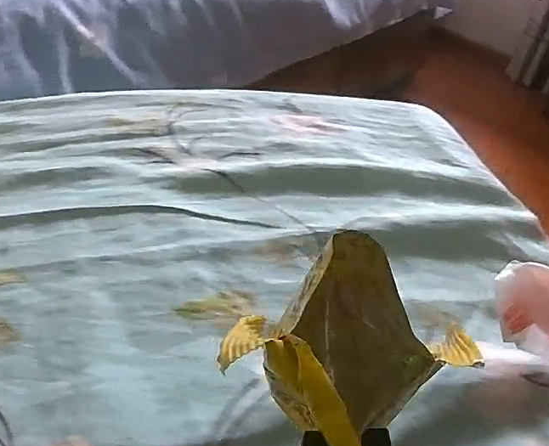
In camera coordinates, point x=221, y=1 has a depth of 668 millimeters.
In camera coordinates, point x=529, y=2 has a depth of 2148 millimeters.
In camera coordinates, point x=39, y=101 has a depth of 338 millimeters.
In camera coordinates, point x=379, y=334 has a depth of 112 millimeters.
